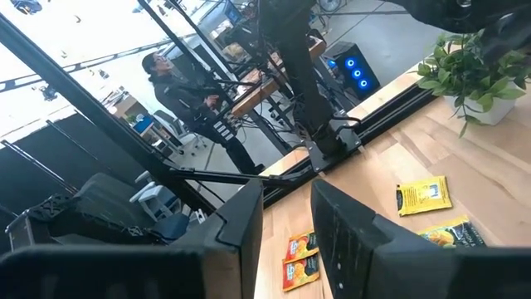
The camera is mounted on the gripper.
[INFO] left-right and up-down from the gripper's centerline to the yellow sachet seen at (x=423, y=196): Right 24 centimetres, down 16 centimetres.
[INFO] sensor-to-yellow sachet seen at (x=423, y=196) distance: 42 centimetres.
